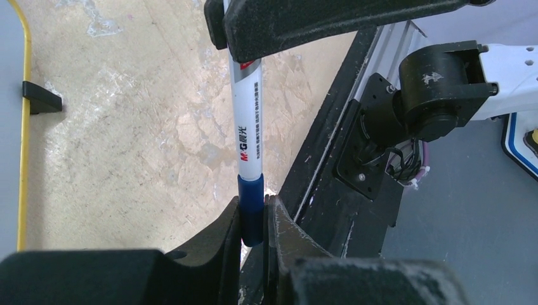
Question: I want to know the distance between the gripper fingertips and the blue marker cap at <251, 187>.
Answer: 0.035 m

